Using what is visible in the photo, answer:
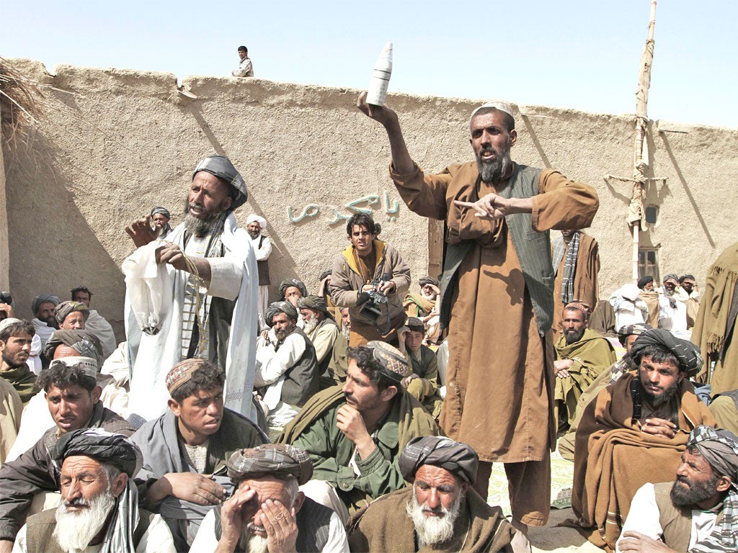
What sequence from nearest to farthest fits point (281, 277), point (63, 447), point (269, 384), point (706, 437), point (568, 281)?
point (63, 447), point (706, 437), point (269, 384), point (568, 281), point (281, 277)

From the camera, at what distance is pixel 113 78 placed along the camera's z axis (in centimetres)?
970

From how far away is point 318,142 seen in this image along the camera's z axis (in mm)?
10719

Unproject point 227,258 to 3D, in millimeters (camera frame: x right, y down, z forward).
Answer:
(-709, -88, 3908)

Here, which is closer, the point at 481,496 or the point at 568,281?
the point at 481,496

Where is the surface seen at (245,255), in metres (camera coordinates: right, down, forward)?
(-0.63, -0.11, 3.99)

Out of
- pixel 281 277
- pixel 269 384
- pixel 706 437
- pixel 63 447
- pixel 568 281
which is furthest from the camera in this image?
pixel 281 277

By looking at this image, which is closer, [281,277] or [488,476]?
[488,476]

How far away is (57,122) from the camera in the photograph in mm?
9539

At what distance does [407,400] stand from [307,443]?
0.56 m

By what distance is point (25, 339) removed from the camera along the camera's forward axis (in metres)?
5.61

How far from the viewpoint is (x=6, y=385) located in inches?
188

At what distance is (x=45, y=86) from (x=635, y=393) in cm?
794

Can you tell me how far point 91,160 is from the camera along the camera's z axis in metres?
9.70

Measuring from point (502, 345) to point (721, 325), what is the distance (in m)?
3.25

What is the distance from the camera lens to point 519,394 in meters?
3.50

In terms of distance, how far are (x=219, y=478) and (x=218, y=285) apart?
38.3 inches

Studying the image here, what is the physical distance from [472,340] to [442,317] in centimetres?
21

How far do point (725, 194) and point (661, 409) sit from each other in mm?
10139

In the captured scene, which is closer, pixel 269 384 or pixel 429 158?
pixel 269 384

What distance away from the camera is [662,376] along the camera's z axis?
14.1ft

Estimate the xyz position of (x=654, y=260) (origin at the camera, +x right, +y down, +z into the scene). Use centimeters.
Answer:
(473, -27, 1294)

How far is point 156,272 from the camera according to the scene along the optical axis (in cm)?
369
